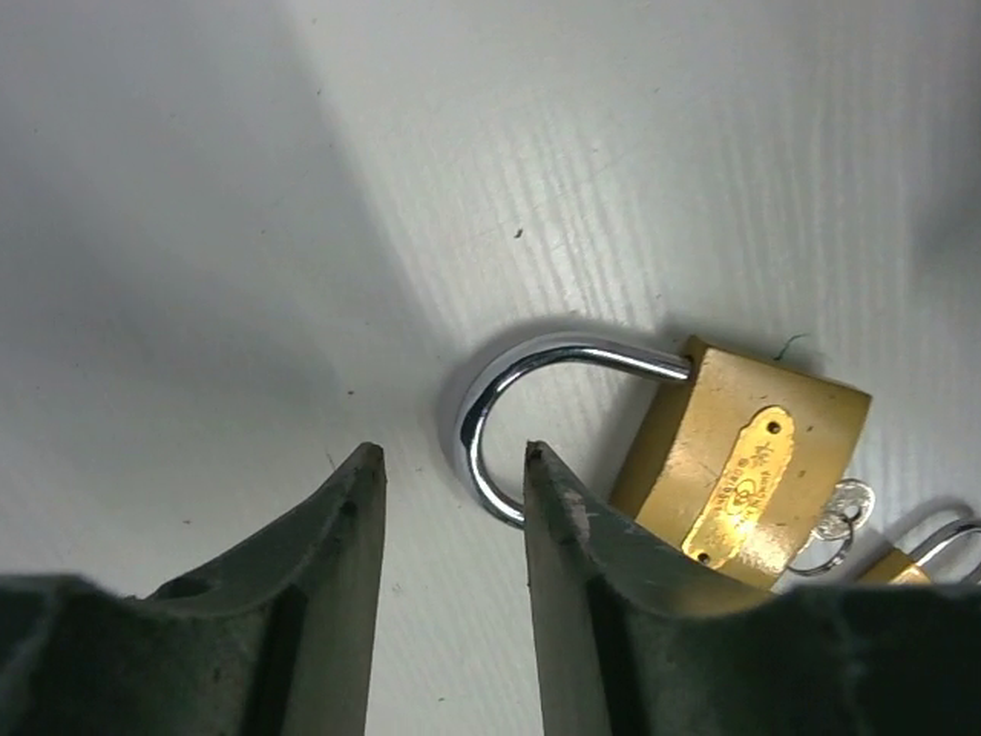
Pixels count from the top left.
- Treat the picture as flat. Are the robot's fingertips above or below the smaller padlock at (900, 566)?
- above
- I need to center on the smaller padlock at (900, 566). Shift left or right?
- right
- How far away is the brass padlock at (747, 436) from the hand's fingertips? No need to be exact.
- 7 cm
